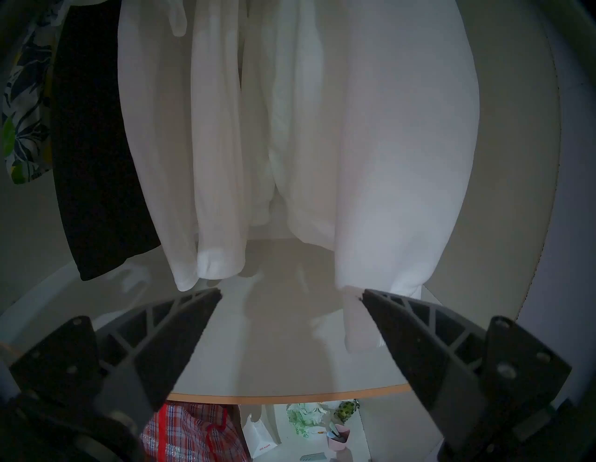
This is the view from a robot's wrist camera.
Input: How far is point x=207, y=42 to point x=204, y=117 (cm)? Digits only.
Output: 7.8
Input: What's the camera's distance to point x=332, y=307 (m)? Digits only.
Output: 0.400
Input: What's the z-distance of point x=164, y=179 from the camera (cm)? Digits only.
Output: 25.4
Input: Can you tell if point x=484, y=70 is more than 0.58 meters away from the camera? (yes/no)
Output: no
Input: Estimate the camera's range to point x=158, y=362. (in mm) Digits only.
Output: 66
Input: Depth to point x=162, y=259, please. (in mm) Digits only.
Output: 603
